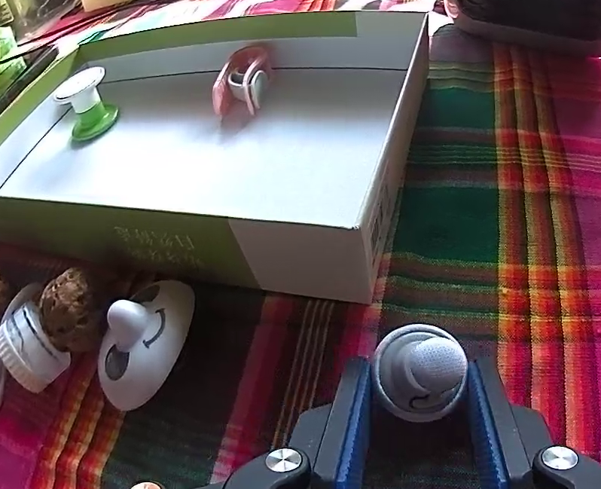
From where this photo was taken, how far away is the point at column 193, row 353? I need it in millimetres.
145
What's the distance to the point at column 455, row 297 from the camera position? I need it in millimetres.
137
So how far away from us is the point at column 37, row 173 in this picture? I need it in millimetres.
241
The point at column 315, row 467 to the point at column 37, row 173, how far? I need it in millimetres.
242
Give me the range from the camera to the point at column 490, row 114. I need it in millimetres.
195
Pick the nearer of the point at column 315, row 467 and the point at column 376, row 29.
point at column 315, row 467
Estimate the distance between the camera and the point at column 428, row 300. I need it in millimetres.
139
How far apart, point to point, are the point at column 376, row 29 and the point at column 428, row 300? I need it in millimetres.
146
